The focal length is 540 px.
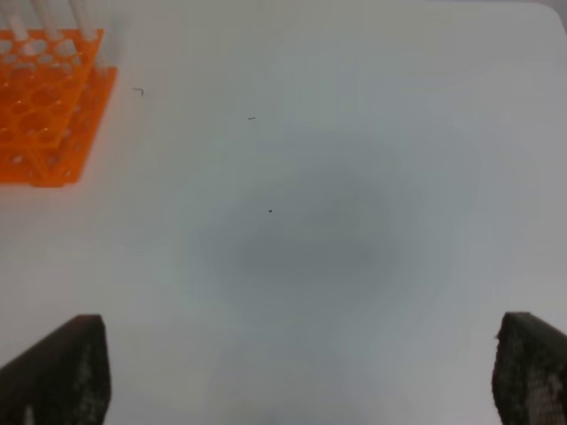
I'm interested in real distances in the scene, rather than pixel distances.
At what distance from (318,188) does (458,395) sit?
201mm

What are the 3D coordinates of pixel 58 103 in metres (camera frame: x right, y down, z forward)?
(-0.189, -0.092, 0.453)

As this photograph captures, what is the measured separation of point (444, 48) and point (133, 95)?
13.28 inches

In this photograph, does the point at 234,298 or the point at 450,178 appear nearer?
the point at 234,298

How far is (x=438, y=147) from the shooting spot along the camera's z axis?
50.3 cm

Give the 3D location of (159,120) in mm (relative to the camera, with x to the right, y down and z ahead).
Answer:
(-124, -91, 531)

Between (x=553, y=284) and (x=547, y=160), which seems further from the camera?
(x=547, y=160)

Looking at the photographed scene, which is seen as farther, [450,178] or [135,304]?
[450,178]

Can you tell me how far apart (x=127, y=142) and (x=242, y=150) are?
0.11 m

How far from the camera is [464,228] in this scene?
44.6 cm

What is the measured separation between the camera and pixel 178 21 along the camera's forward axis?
2.078ft

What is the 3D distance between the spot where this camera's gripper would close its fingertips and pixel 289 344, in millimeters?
272

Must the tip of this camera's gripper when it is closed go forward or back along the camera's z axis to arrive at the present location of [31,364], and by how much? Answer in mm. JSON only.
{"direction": "back", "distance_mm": 26}

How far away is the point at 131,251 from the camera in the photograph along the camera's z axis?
43.6cm

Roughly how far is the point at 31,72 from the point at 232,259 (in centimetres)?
24.6

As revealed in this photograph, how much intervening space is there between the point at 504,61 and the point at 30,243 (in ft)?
1.63

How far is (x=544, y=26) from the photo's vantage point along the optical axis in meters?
0.62

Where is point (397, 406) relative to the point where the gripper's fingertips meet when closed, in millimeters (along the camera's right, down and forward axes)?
(71, 98, 238)

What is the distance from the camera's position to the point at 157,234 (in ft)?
1.47

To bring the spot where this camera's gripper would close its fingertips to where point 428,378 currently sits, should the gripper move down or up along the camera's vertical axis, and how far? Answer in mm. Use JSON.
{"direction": "down", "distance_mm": 83}

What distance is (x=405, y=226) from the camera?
44.8 centimetres

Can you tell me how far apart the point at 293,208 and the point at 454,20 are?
33.3 cm

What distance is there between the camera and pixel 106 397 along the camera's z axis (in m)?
0.12

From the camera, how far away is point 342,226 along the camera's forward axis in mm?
449

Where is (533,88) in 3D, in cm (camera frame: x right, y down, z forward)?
(25.2, -12.6, 55.3)

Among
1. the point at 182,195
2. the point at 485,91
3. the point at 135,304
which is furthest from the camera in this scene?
the point at 485,91

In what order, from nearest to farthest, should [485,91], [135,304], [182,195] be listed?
[135,304], [182,195], [485,91]
